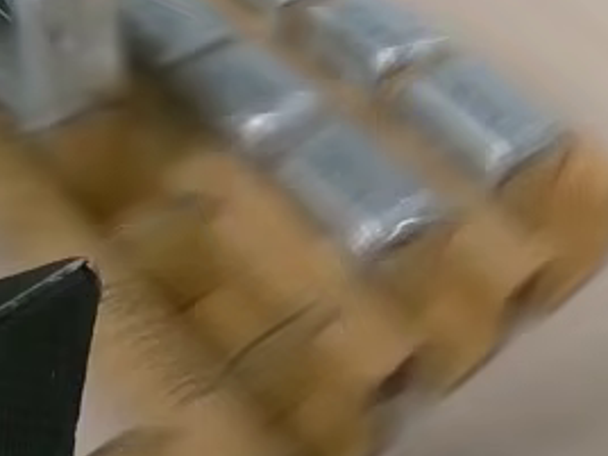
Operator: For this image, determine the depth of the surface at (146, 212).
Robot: 26.6 centimeters
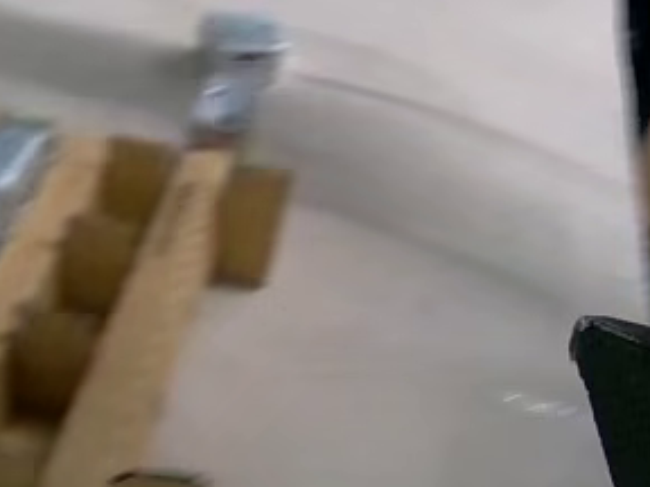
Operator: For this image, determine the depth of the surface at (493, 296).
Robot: 35.6 centimeters
